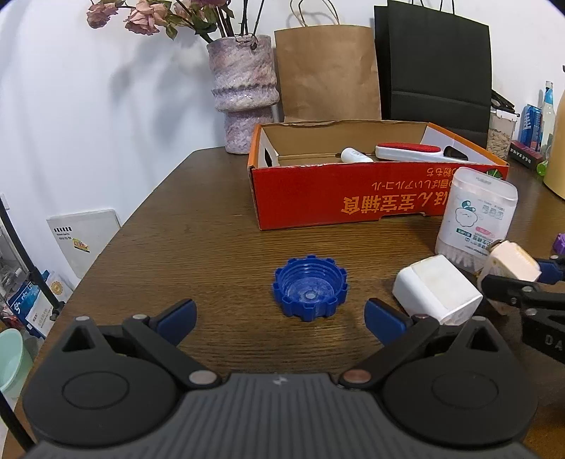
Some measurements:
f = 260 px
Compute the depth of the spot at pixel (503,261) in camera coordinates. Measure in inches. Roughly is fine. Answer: 5 in
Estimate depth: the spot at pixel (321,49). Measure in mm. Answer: 425 mm
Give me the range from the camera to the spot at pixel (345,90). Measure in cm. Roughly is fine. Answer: 46 cm
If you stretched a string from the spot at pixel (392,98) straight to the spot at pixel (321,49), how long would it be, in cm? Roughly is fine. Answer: 17 cm
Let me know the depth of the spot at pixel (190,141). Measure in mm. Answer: 608 mm
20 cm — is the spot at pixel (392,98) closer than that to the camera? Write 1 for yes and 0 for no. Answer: 0
